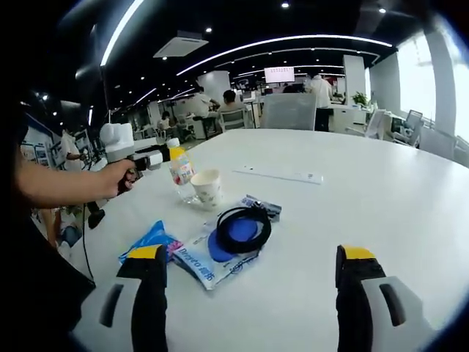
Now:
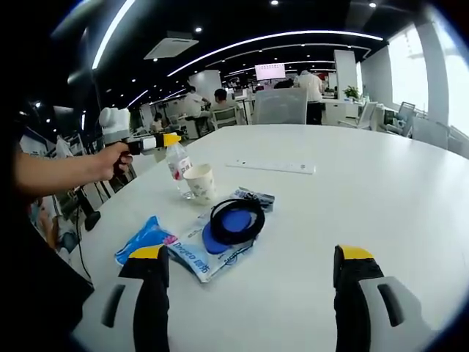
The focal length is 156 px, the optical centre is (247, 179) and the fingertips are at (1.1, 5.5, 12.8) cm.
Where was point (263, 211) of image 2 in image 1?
[270, 221]
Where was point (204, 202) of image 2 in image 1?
[210, 208]
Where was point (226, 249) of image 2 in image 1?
[231, 258]
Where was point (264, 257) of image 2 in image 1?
[269, 266]
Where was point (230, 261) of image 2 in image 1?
[235, 270]
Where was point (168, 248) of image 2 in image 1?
[173, 254]
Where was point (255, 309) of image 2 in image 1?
[258, 316]
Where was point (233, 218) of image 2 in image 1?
[239, 226]
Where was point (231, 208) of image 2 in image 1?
[238, 216]
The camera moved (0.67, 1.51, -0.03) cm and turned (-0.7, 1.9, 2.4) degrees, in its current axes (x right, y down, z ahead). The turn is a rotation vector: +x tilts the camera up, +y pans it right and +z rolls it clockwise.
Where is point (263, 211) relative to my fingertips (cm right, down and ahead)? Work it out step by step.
Same point in image 1: (270, 221)
Lens distortion: small
Without the rotation = (270, 221) rotated by (0.7, -1.9, -2.4) degrees = (266, 218)
Disparity in y = 218 - 211 = 7 px, too small to triangulate
Depth ≈ 31.6 cm
Right of the camera = (x - centre x) * depth / focal length = (263 - 247) * 31.6 / 156 = 3.2 cm
Down from the camera = (y - centre y) * depth / focal length = (211 - 179) * 31.6 / 156 = 6.5 cm
From the fingertips = (right, down, depth) - fingertips = (3.2, 6.5, 31.6) - (1.1, 5.5, 12.8) = (2.1, 1.0, 18.8) cm
Between the fingers? no
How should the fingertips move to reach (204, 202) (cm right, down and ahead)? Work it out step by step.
Same point in image 1: (210, 208)
Lens distortion: small
Without the rotation = (210, 208) rotated by (0.7, -1.9, -2.4) degrees = (206, 208)
Disparity in y = 208 - 202 = 6 px, too small to triangulate
Depth ≈ 36.6 cm
Right of the camera ≈ -10.4 cm
Down from the camera ≈ 5.6 cm
From the fingertips = (right, down, depth) - fingertips = (-10.4, 5.6, 36.6) - (1.1, 5.5, 12.8) = (-11.5, 0.1, 23.8) cm
Between the fingers? no
